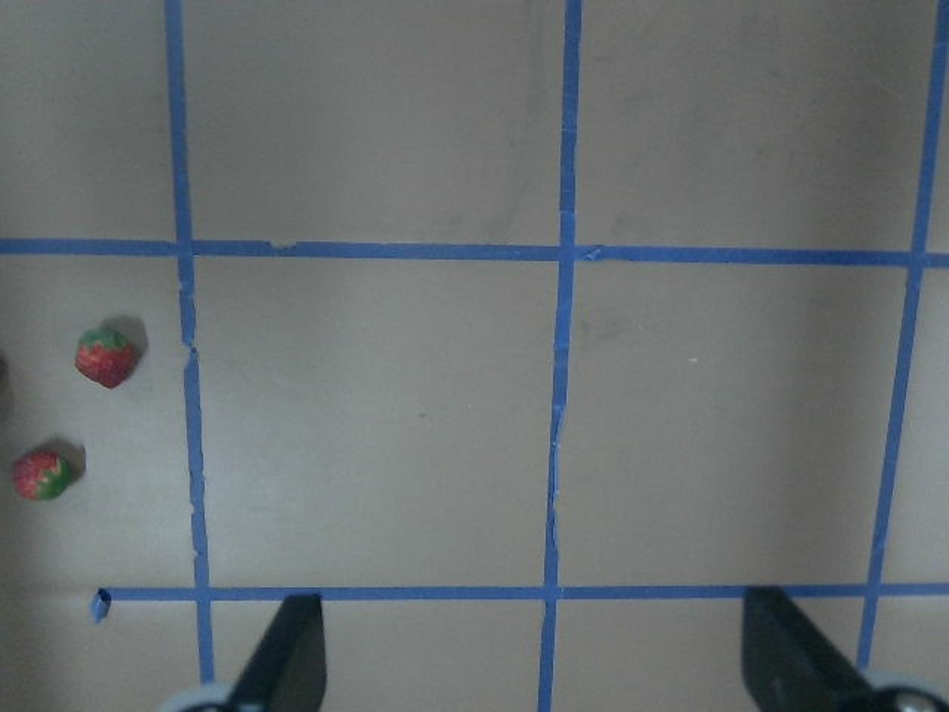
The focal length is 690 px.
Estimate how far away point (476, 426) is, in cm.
46.2
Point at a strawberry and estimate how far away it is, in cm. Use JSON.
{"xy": [107, 359], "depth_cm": 41.6}
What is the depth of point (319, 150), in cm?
42.6
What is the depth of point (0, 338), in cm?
43.8
